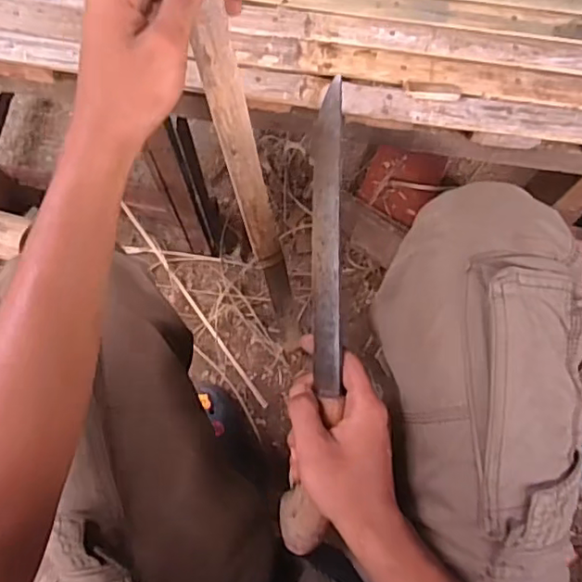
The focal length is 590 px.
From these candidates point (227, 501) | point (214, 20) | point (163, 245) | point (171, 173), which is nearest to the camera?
point (214, 20)

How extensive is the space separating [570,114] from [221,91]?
0.921ft

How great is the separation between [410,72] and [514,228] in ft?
0.578

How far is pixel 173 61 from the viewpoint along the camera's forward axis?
0.339 meters

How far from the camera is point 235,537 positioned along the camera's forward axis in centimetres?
47.5

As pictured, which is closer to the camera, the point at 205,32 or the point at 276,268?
the point at 205,32

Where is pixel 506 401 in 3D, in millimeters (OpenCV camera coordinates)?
(141, 73, 386)

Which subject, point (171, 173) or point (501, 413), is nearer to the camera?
point (501, 413)

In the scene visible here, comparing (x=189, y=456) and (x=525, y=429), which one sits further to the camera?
(x=189, y=456)

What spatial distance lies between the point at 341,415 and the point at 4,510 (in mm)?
223

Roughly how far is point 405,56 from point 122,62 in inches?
10.28

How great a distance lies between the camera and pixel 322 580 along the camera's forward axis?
0.498 m

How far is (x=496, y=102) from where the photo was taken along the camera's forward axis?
48.2 cm

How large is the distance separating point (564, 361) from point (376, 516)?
16.7cm

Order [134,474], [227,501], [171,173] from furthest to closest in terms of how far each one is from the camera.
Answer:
[171,173]
[227,501]
[134,474]

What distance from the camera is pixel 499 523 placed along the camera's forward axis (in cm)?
39.7

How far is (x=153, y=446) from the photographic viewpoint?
434mm

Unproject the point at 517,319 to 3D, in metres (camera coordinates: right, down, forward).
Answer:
(0.146, 0.018, 0.380)

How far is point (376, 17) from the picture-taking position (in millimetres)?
503

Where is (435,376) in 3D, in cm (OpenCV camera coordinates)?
(9.9, 5.9, 40.3)

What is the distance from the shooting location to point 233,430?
0.810 metres

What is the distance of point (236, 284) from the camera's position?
0.902m

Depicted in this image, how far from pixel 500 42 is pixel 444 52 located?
0.048 m
